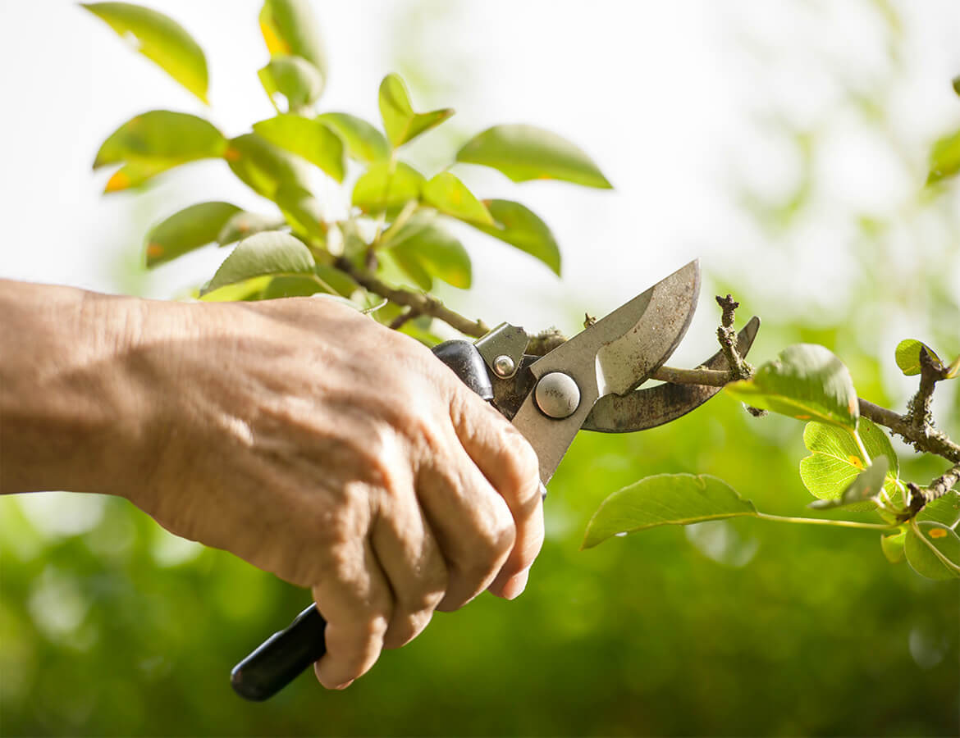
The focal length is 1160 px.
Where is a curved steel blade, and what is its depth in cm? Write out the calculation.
Position in the image: (610, 359)
Opposite edges: (527, 439), (698, 271)
Size in pixels = sqrt((698 - 527)**2 + (439 - 271)**2) = 240 px
Actual size ~ 8.0 cm
Depth = focal length * actual size / size in pixels = 1160 * 8.0 / 240 = 38.7 cm
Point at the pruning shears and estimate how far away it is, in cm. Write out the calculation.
Position in the image: (546, 415)
Opposite edges: (230, 676), (699, 284)
Size in pixels = sqrt((699 - 230)**2 + (676 - 284)**2) = 611 px
Actual size ~ 20.5 cm
Depth = focal length * actual size / size in pixels = 1160 * 20.5 / 611 = 38.9 cm
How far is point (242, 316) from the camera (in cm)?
33.9
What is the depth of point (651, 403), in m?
0.394
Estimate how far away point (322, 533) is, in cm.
32.2
